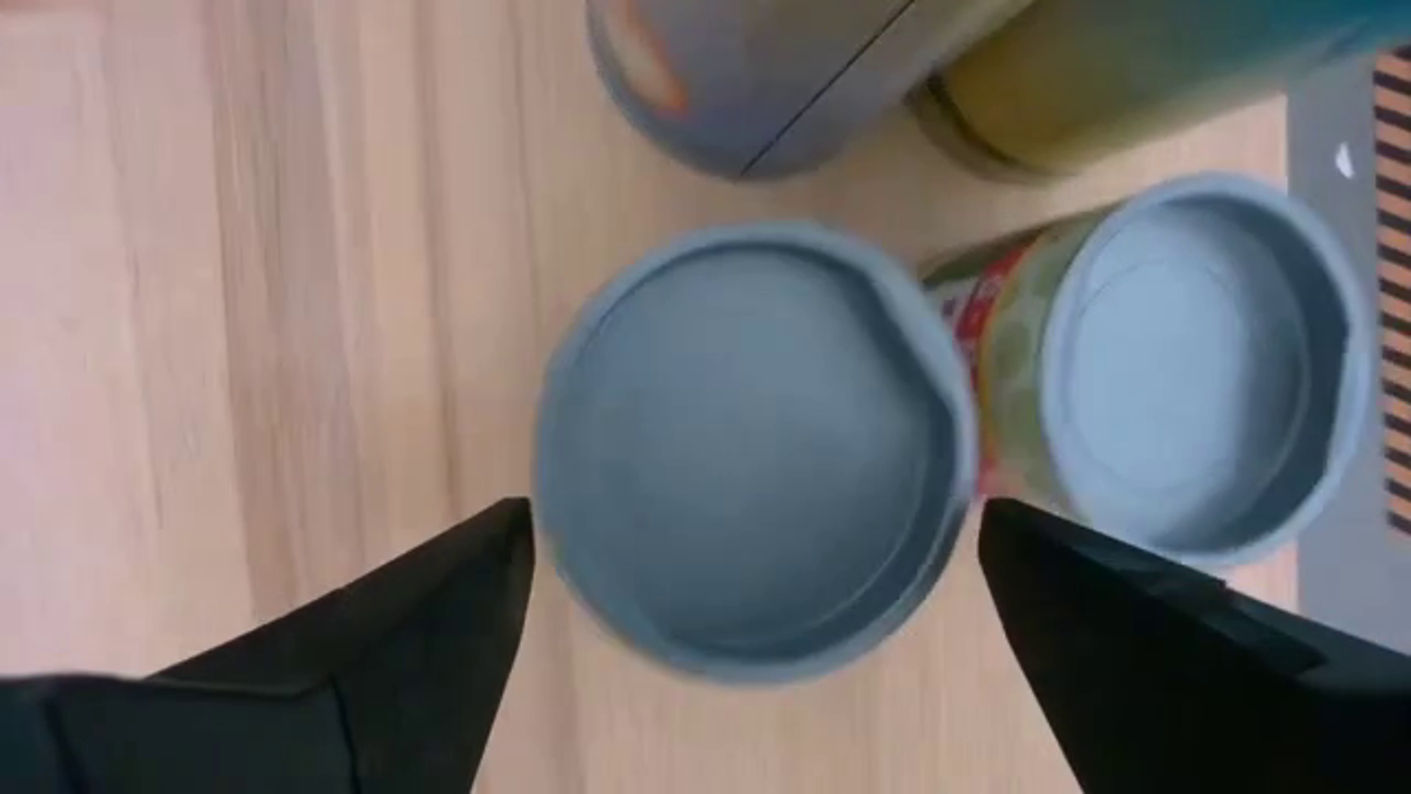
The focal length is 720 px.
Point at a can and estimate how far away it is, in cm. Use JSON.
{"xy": [1162, 327], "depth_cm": 11.7}
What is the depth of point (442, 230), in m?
0.19
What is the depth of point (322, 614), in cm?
6.8
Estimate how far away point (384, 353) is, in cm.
18.5
